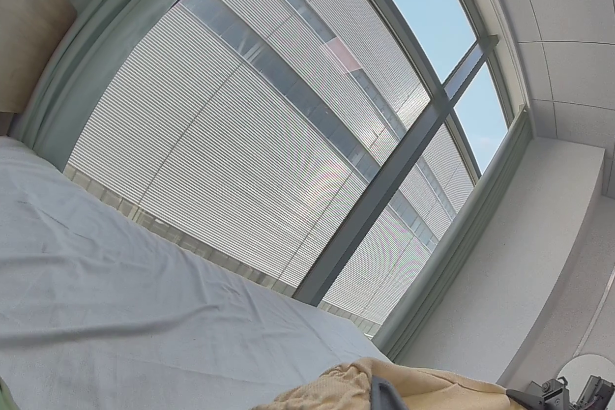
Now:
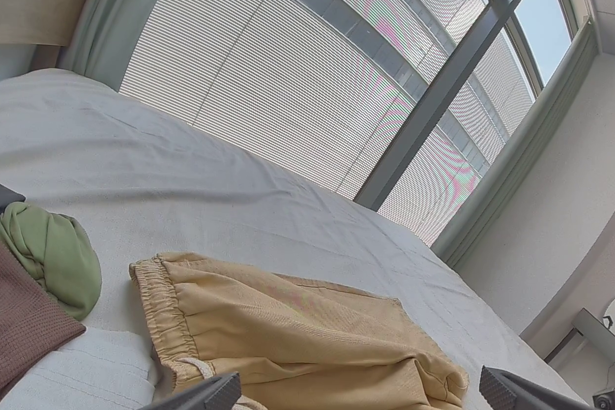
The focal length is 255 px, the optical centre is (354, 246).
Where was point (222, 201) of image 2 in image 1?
[141, 333]
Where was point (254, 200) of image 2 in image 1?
[175, 326]
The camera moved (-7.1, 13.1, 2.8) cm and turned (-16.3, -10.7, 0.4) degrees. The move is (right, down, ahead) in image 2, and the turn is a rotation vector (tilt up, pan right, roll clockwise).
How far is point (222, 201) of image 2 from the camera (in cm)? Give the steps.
In image 1: (141, 333)
Lens distortion: too large to triangulate
Estimated depth ≈ 45.8 cm
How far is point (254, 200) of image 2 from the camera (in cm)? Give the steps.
In image 1: (175, 326)
Lens distortion: too large to triangulate
Estimated depth ≈ 55.0 cm
